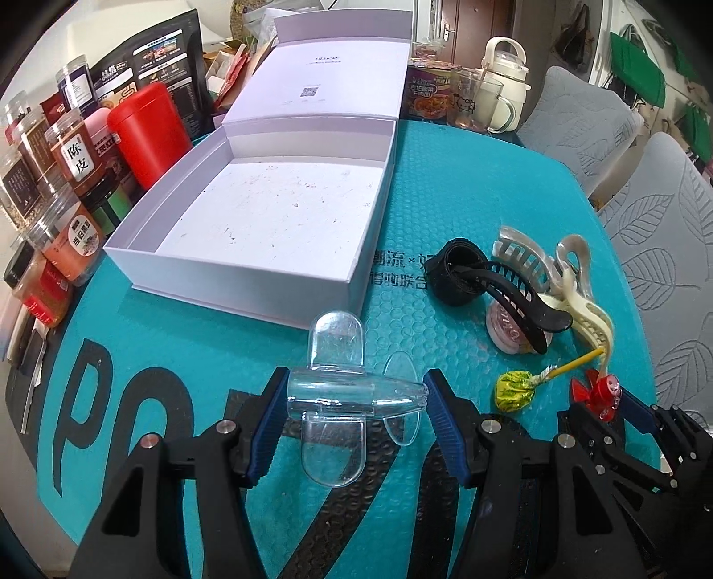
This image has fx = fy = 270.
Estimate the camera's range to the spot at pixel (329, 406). ~99 mm
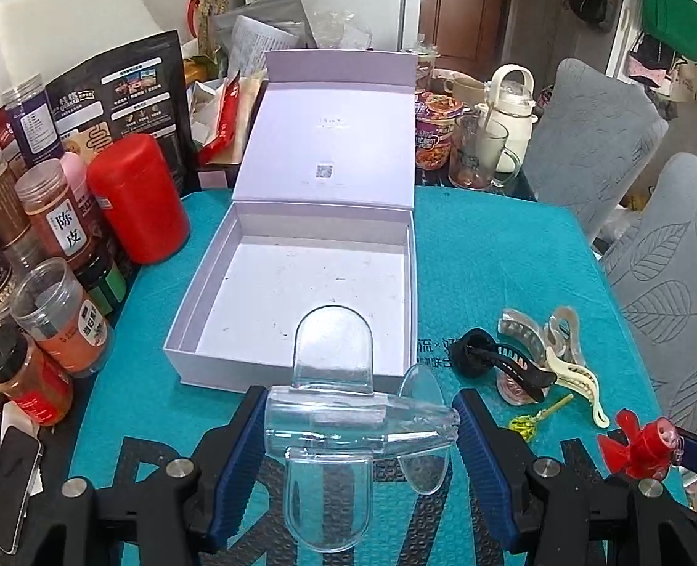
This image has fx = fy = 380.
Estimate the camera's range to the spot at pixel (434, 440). ~104 mm
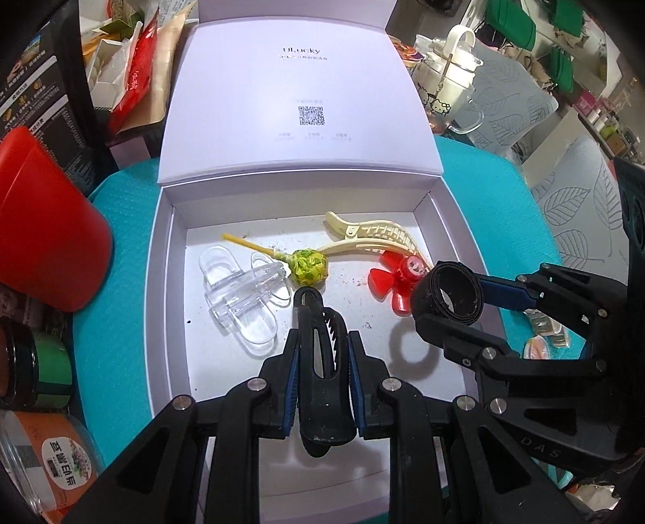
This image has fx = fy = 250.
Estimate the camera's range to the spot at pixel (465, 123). ~506 mm
